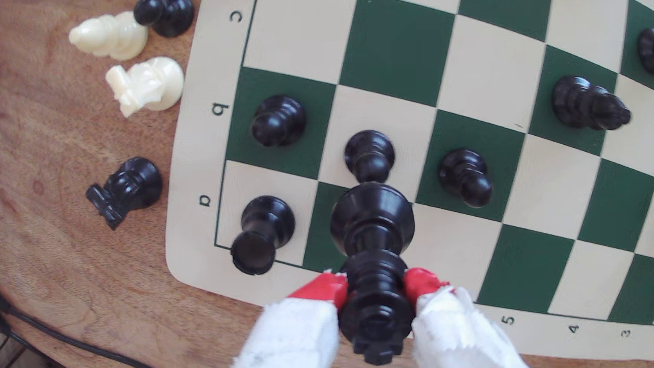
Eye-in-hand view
Input: Which is nearer to us in this shot, pixel (x=67, y=325) or pixel (x=469, y=196)?
Options: pixel (x=469, y=196) | pixel (x=67, y=325)
Output: pixel (x=469, y=196)
Input: Report the depth value at pixel (x=284, y=275).
Options: 61 millimetres | 192 millimetres | 108 millimetres
Output: 192 millimetres
Input: what is distance of pixel (x=638, y=183) to the camera
Options: 1196 millimetres | 625 millimetres | 170 millimetres | 326 millimetres
Output: 170 millimetres
Input: From the camera's point of view, is pixel (x=513, y=225) more than 80 millimetres away?
Options: Yes | No
Output: Yes
